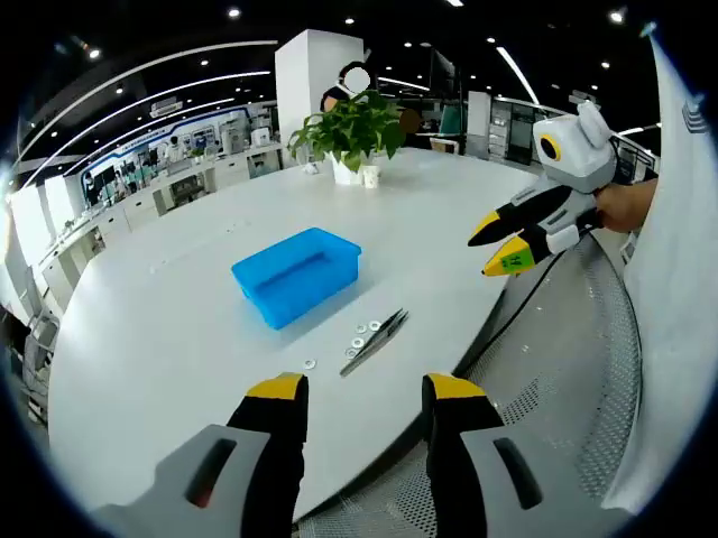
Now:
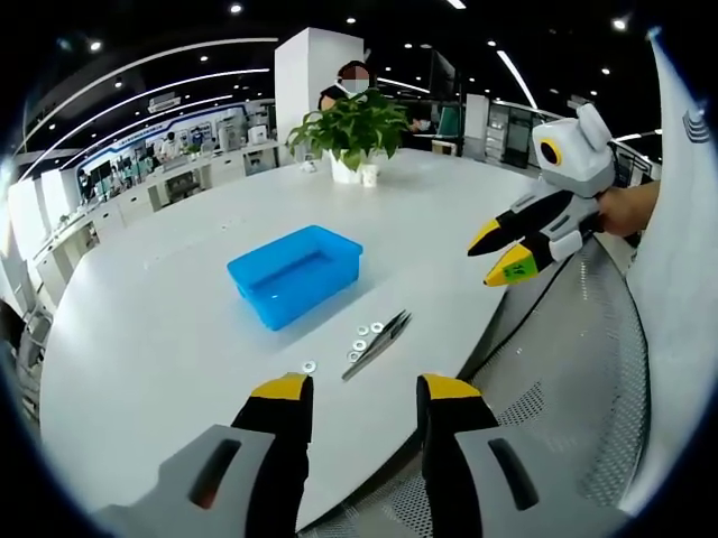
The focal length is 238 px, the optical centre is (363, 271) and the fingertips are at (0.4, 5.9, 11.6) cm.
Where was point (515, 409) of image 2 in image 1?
[512, 406]
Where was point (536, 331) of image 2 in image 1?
[531, 325]
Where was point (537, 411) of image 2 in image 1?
[532, 407]
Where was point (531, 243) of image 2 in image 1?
[528, 236]
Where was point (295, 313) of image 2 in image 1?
[297, 312]
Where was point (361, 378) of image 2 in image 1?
[358, 374]
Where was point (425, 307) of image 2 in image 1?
[423, 306]
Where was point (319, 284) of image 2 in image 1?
[319, 284]
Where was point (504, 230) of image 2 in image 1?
[503, 222]
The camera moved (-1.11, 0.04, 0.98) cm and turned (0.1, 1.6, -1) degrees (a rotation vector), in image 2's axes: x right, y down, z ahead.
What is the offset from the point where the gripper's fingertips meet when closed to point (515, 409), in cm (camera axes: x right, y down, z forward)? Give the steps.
In image 1: (512, 406)
Lens distortion: too large to triangulate
Estimated depth: about 17.3 cm
Right of the camera: about 15.3 cm
Down from the camera: about 14.0 cm
Offset = (right, down, depth) - fingertips = (15.3, 14.0, 17.3) - (0.4, 5.9, 11.6) = (14.9, 8.1, 5.7) cm
Would closing now pinch that exact spot? no
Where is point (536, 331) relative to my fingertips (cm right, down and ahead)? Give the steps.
In image 1: (531, 325)
Lens distortion: too large to triangulate
Estimated depth: about 22.1 cm
Right of the camera: about 20.5 cm
Down from the camera: about 7.1 cm
Offset = (right, down, depth) - fingertips = (20.5, 7.1, 22.1) - (0.4, 5.9, 11.6) = (20.1, 1.2, 10.5) cm
Would closing now pinch that exact spot? no
